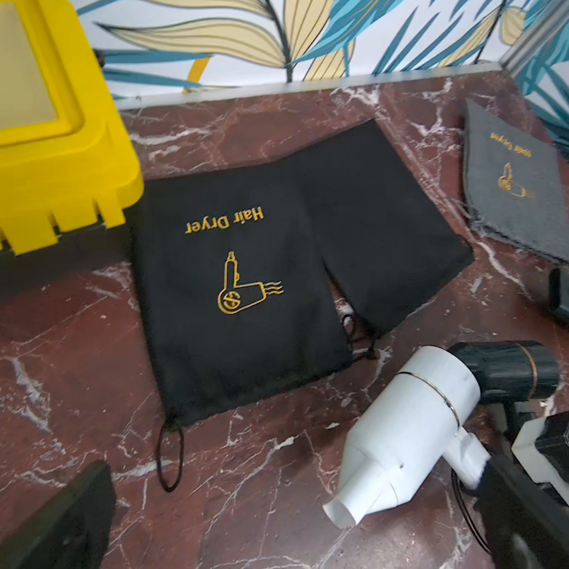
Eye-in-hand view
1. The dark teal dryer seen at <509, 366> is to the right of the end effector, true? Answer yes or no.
Yes
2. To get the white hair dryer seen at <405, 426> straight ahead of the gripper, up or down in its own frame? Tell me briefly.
Move down.
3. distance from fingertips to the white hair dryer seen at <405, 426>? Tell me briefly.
The white hair dryer seen at <405, 426> is 23.9 cm away.
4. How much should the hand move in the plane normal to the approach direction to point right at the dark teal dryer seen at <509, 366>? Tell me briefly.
It's 23.7 cm to the right and 19.5 cm down.
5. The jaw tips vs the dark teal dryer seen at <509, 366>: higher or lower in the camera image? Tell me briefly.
In the camera image, the jaw tips appear lower than the dark teal dryer seen at <509, 366>.
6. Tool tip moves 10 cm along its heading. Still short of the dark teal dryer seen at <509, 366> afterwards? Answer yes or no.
Yes
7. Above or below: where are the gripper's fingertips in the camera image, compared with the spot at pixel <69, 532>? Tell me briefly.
In the camera image, the gripper's fingertips are above the spot at pixel <69, 532>.
